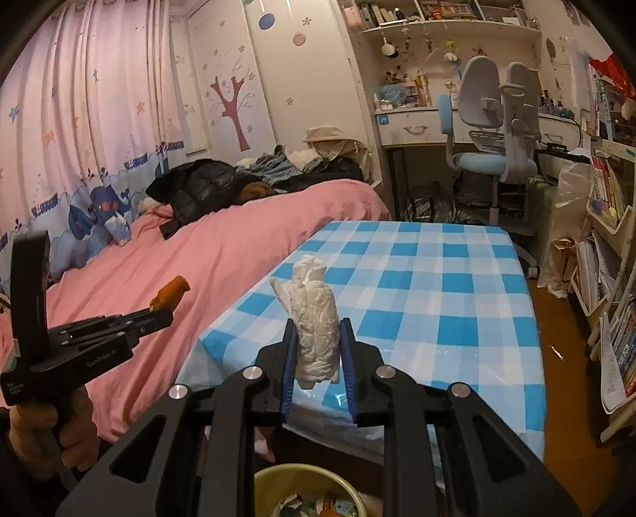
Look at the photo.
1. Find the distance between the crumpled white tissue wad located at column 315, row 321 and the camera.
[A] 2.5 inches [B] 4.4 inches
[B]
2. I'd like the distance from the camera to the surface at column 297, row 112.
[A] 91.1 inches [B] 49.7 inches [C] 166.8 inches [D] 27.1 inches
[B]
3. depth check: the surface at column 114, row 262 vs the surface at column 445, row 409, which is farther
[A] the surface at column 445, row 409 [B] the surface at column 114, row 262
[B]
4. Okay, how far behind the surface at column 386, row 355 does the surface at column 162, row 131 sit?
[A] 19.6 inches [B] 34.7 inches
[B]
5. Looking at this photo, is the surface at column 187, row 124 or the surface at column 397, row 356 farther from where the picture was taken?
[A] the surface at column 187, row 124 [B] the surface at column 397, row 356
[A]
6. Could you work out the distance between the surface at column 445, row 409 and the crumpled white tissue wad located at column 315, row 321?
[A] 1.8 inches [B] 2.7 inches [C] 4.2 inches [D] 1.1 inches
[B]
